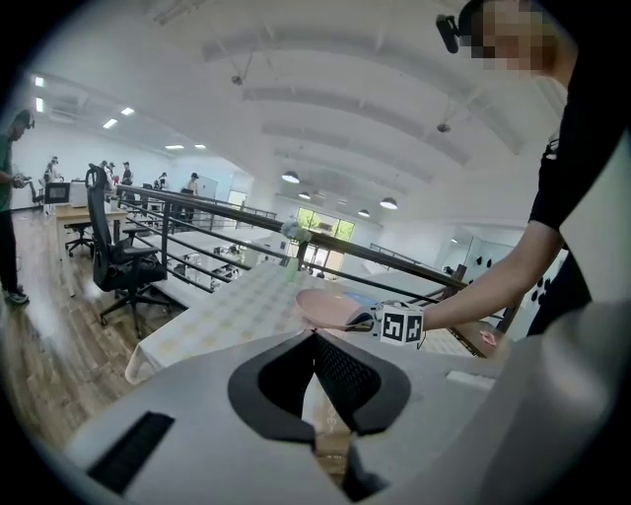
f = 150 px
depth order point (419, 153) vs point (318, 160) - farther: point (318, 160)
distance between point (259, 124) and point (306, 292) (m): 4.9
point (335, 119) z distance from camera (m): 2.7
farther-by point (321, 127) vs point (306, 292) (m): 2.5
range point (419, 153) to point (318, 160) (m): 2.9
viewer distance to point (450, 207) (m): 3.0
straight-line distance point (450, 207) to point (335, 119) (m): 3.6
